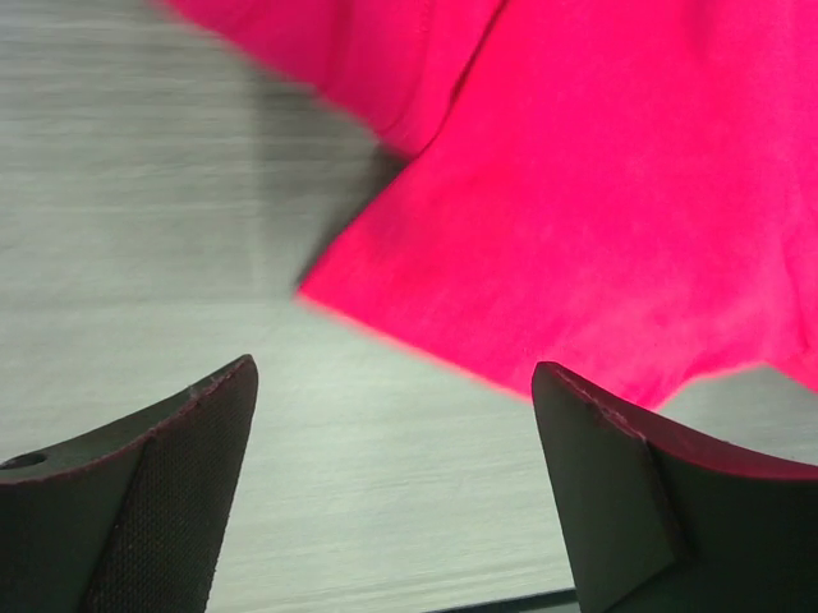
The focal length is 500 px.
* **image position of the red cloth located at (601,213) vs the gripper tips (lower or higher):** Higher.
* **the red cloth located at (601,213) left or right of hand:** Right.
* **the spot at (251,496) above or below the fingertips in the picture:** Below.
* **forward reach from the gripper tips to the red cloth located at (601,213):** 6.4 cm.
